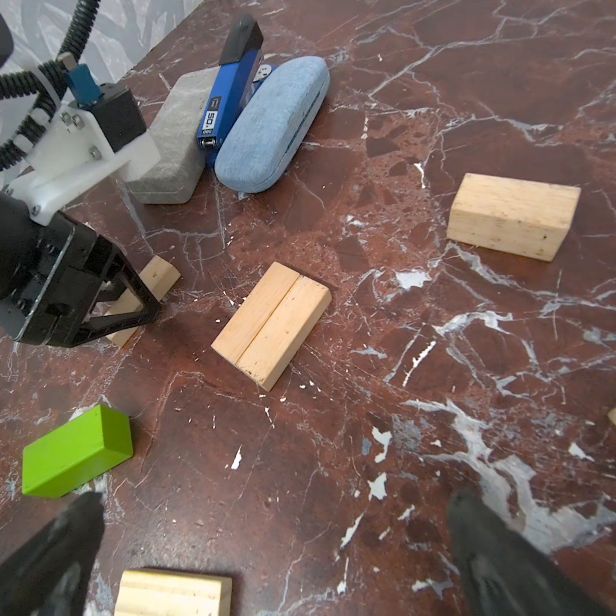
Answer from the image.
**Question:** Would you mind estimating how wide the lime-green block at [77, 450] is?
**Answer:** around 3.9 centimetres

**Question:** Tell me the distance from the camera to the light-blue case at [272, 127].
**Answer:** around 30.0 centimetres

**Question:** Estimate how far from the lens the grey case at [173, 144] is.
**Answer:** around 34.2 centimetres

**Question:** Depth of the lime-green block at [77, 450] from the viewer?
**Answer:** around 21.8 centimetres

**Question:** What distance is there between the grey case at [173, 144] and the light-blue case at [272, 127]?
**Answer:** around 10.6 centimetres

